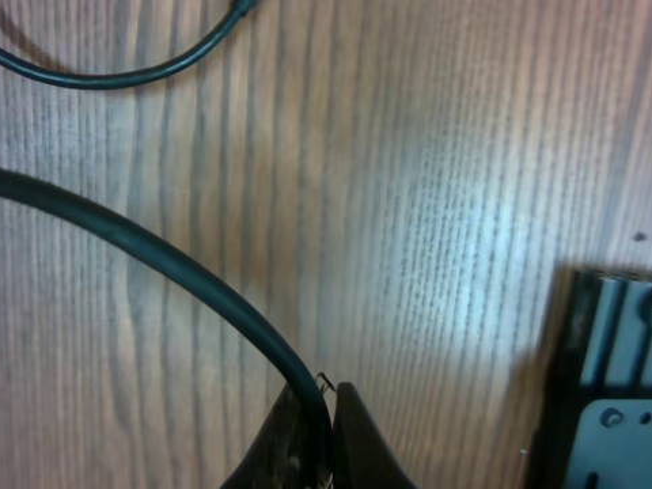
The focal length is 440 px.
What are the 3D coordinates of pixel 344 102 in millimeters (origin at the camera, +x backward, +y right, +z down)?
(-178, 7, -57)

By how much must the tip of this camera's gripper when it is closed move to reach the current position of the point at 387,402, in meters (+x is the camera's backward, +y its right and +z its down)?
(-0.114, 0.028, 0.041)

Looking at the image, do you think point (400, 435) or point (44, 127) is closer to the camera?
point (44, 127)

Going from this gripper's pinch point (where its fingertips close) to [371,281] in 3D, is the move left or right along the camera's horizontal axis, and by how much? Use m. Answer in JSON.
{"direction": "right", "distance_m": 0.019}

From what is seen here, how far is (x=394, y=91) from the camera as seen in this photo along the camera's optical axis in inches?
7.10

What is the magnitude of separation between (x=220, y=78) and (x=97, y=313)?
10.6 cm

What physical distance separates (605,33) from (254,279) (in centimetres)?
18.7

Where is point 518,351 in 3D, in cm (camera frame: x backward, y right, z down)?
(-21.6, 9.5, 5.3)

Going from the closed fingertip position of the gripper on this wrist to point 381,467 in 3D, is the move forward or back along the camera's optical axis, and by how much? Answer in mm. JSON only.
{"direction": "back", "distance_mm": 36}

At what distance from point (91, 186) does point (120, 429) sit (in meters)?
0.10

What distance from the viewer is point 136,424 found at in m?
0.19

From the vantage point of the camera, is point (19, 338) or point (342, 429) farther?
point (19, 338)

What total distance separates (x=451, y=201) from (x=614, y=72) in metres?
0.10

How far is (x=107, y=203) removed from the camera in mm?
171

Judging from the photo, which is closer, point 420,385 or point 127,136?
point 127,136

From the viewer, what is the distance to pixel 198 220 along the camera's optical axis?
0.583 feet

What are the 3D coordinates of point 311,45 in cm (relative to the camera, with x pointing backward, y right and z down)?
(-17.1, -0.6, -7.8)

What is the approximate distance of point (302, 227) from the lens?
185 mm

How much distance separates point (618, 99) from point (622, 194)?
44 mm

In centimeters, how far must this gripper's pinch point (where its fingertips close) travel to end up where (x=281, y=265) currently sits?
9.8

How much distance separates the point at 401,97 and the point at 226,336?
12.5 centimetres

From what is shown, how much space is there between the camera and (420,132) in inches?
7.31

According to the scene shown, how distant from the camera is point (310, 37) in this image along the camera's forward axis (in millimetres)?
171

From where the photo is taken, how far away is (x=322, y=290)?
19.2 cm

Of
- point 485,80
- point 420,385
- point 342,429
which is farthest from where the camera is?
point 420,385

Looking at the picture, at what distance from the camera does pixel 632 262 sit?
0.22 metres

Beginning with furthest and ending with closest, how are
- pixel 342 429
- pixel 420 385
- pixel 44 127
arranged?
pixel 420 385, pixel 44 127, pixel 342 429
